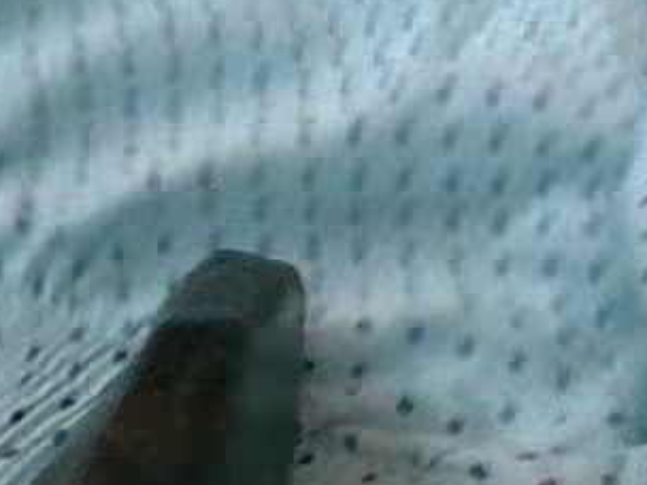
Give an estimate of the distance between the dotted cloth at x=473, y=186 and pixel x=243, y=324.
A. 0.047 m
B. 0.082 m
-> A
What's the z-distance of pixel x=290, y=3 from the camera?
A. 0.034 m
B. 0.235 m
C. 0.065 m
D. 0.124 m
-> D
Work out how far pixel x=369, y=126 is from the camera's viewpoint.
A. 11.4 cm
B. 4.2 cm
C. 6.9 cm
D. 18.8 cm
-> A
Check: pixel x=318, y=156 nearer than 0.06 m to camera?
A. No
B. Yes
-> A
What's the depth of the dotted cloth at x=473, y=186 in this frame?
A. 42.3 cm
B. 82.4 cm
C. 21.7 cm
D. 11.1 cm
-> D
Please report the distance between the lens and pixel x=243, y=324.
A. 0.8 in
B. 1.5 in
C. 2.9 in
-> C
